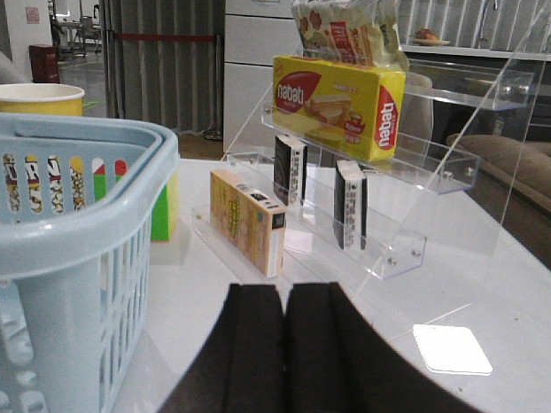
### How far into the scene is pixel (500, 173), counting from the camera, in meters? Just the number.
0.431

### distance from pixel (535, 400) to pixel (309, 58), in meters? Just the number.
0.418

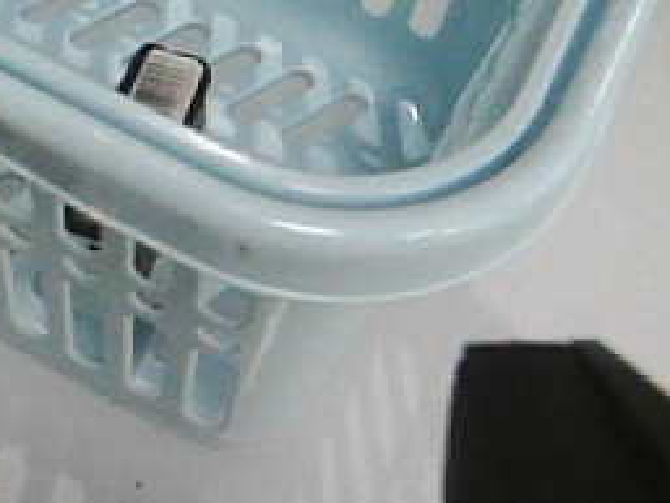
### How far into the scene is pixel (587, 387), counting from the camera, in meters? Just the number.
0.109

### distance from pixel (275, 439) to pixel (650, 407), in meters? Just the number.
0.312

